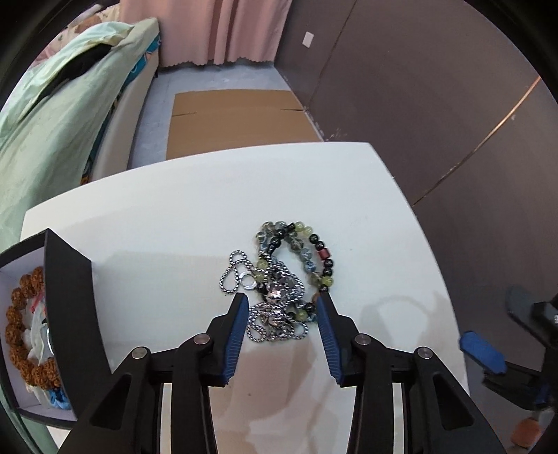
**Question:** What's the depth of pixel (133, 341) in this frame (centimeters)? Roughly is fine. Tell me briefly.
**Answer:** Maybe 11 centimeters.

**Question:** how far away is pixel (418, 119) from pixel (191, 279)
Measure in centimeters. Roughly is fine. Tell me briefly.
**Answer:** About 66 centimeters, straight-line.

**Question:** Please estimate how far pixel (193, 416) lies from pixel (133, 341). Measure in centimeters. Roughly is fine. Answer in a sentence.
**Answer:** It's about 11 centimeters.

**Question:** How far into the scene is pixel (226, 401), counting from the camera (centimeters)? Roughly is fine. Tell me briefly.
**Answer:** 11 centimeters.

